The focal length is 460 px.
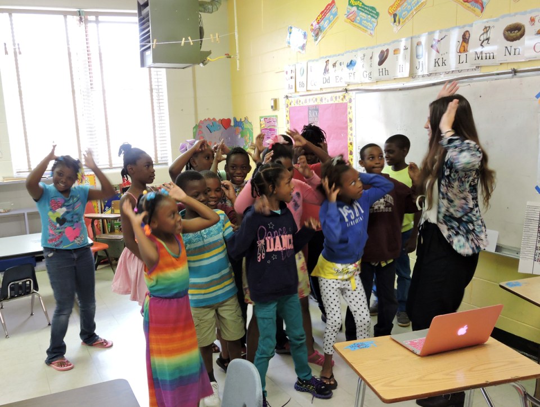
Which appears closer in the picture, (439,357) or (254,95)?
(439,357)

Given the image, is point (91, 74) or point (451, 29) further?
point (91, 74)

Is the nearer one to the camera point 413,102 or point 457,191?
point 457,191

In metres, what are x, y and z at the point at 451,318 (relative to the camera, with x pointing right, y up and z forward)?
(0.57, -0.36, 1.45)

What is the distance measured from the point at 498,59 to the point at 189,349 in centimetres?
246

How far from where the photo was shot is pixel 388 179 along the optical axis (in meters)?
2.60

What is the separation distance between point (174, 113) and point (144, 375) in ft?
12.8

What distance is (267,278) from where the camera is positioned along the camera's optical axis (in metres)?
2.19

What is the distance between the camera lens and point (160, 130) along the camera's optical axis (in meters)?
6.14

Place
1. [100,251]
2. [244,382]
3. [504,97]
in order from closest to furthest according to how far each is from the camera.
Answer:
[244,382], [504,97], [100,251]

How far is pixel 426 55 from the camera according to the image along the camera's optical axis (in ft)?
10.8

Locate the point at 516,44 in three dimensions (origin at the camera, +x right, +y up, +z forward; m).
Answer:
(1.45, 0.93, 2.69)

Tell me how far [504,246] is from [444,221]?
3.38 ft

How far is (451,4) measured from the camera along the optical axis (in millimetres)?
3061

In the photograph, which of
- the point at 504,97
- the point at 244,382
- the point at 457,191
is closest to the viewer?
the point at 244,382

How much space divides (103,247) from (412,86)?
320 centimetres

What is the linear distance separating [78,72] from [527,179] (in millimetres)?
5063

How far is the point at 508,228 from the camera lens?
2.85 meters

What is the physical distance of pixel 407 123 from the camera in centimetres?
352

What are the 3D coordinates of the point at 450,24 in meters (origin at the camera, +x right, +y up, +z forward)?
(1.22, 1.21, 3.09)

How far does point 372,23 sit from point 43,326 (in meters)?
3.63

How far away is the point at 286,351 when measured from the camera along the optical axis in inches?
117

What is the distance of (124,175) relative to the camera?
2.79 m
